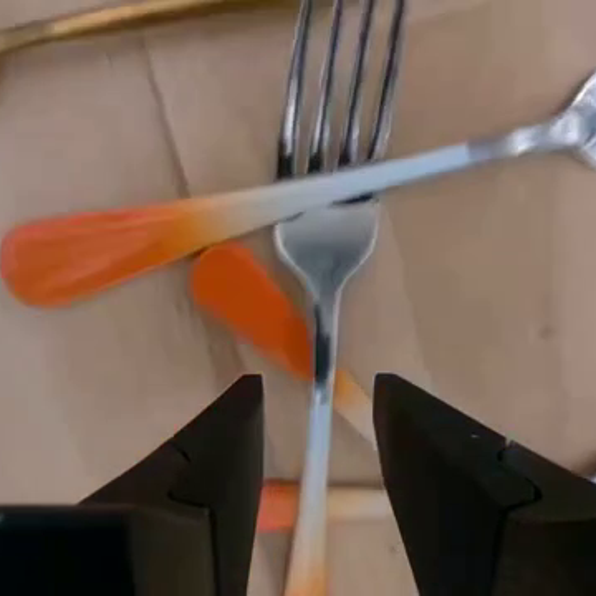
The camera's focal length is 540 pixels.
hey, in this photo is the silver fork at (325, 240) on the left or right side of the slim utensil handle at (78, 24)?
Right.

Assuming the slim utensil handle at (78, 24) stays put, should the silver fork at (325, 240) be carried down or up in the picture to reach it?
Up.

